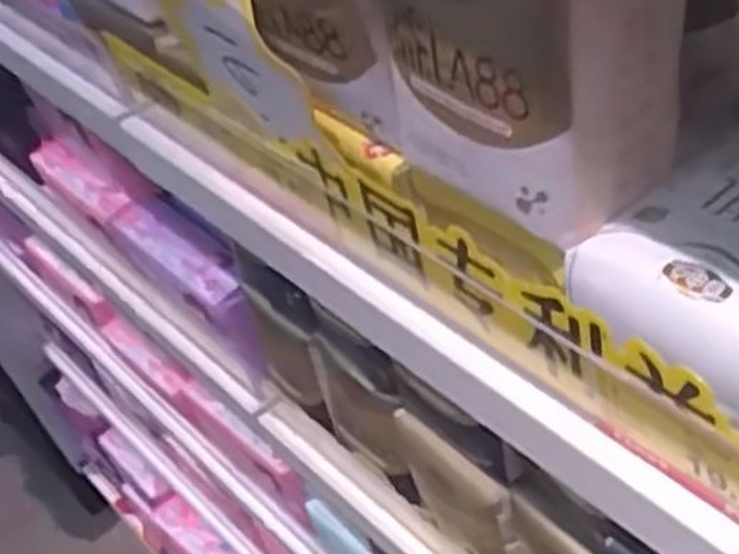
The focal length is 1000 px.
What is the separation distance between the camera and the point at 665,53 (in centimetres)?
30.9

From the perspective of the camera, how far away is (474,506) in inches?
21.04

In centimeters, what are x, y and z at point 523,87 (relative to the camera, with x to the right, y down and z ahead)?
(4.7, -5.7, 30.2)

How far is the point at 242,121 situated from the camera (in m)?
0.486

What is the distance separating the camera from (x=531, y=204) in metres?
0.327

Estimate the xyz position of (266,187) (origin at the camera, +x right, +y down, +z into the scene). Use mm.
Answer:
(-47, -43, 516)

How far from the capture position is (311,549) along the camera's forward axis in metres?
0.954

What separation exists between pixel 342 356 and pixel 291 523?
0.401 meters

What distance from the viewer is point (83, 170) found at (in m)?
0.877

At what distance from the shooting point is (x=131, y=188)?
0.845 m

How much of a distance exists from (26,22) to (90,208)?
0.578ft

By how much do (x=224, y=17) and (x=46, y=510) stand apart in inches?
66.28

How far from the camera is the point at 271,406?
0.754 meters

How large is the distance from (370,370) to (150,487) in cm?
95.0

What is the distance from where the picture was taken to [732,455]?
0.974 ft

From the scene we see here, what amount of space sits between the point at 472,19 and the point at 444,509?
327mm

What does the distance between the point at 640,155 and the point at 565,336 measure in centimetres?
6.7

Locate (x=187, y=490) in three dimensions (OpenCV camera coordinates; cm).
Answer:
(-22.8, 28.0, 135.2)
